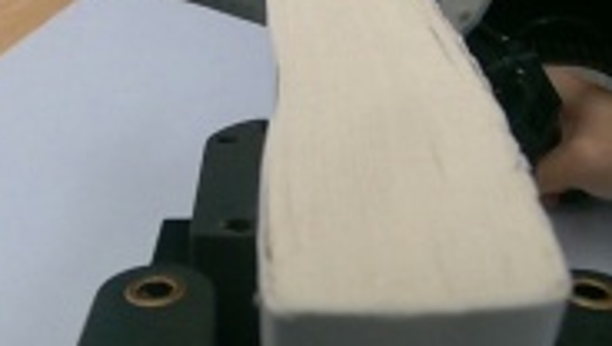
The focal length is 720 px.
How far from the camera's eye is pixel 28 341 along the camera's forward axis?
0.361 metres

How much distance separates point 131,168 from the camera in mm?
455

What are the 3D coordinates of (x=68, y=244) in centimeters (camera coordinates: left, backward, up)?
(13.6, -40.8, -4.1)

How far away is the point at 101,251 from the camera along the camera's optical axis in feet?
1.327

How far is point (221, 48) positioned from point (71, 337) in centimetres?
26.6

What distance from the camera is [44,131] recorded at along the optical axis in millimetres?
478

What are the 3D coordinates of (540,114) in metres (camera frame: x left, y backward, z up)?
(-0.118, -0.367, 0.029)

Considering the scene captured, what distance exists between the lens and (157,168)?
1.494 feet

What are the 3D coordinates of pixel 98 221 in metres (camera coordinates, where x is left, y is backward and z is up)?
(0.123, -0.421, -0.029)

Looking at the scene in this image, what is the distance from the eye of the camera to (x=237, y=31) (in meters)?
0.570

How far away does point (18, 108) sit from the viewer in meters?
0.495

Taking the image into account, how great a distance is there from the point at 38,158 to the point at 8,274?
0.095 meters

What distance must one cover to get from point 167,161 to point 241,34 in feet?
0.496

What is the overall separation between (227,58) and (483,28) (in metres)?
0.230

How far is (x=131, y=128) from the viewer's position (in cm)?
48.3

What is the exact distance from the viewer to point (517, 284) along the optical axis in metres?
0.053

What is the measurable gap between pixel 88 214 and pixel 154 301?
36.9cm
